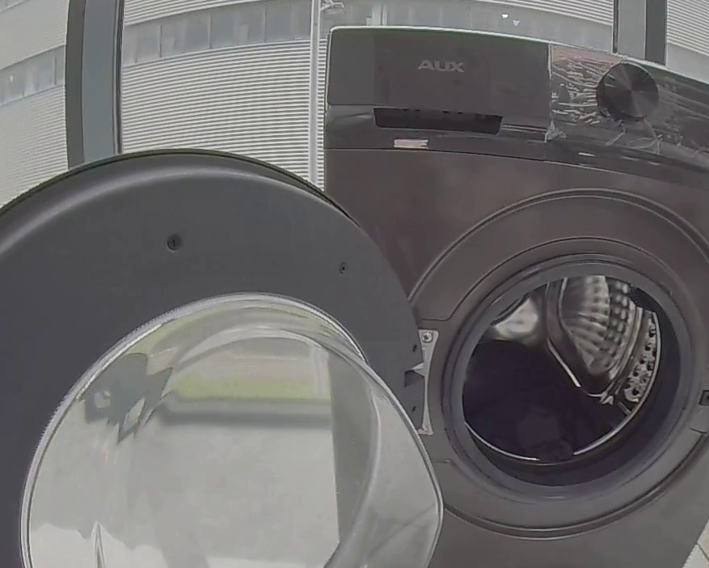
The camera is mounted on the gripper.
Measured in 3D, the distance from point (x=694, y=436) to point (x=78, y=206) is 67.3 cm.
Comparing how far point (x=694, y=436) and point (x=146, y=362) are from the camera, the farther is point (x=694, y=436).
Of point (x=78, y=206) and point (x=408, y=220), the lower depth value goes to point (x=78, y=206).
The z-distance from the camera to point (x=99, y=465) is 19.5 cm.
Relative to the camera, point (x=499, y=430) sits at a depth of 58.2 cm.
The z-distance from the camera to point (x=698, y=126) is 35.9 cm.
